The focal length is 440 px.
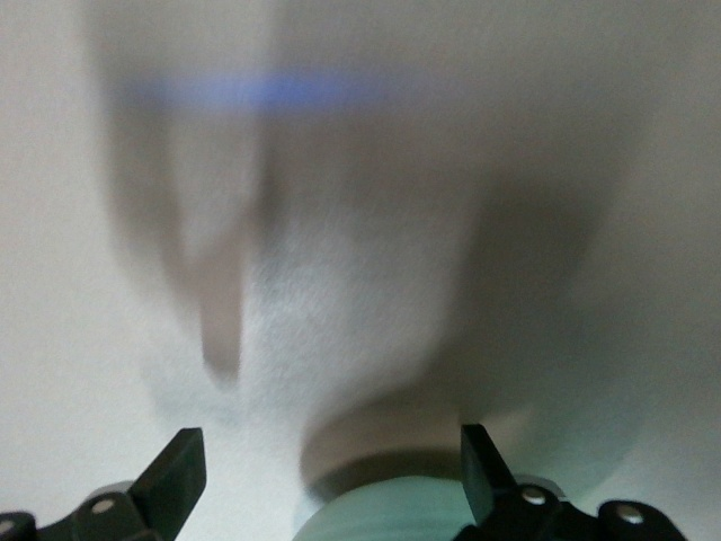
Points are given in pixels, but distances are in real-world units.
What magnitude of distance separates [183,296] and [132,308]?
18 millimetres

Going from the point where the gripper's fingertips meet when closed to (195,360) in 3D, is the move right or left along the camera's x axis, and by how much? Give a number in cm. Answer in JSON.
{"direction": "left", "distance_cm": 4.6}

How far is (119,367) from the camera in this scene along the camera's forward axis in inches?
5.90

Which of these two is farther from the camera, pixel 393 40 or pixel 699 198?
pixel 699 198

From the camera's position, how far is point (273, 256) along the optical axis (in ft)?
0.402

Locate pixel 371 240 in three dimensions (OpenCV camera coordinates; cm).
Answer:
(0.2, -0.9, 11.9)

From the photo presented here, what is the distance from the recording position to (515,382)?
15.3cm

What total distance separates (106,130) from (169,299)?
0.051 m

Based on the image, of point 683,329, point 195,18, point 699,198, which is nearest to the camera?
point 195,18

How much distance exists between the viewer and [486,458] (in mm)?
125

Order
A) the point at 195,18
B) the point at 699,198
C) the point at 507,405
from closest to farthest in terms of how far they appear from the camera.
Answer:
the point at 195,18 → the point at 699,198 → the point at 507,405

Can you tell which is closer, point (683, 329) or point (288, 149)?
point (288, 149)

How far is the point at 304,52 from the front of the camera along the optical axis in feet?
0.302

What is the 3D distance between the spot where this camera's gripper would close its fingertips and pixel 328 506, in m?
0.038

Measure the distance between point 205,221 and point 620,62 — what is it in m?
0.105

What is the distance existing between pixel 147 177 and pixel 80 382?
0.091m

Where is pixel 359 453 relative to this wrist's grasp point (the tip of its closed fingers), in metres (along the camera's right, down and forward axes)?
(0.009, 0.015, 0.016)

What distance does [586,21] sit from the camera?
0.290 feet

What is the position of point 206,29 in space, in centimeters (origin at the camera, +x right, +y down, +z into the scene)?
(-3.2, -5.0, 8.9)

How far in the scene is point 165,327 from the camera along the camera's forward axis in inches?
5.46

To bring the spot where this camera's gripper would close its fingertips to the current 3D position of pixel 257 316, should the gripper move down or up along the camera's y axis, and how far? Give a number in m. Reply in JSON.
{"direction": "up", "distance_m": 0.046}

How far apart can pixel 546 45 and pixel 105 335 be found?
0.488 feet

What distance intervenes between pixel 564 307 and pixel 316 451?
11.3cm

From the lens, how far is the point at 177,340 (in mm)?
142

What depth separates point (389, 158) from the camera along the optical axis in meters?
0.106

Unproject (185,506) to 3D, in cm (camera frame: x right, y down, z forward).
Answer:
(-5.4, 7.2, 13.2)

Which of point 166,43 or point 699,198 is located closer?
point 166,43
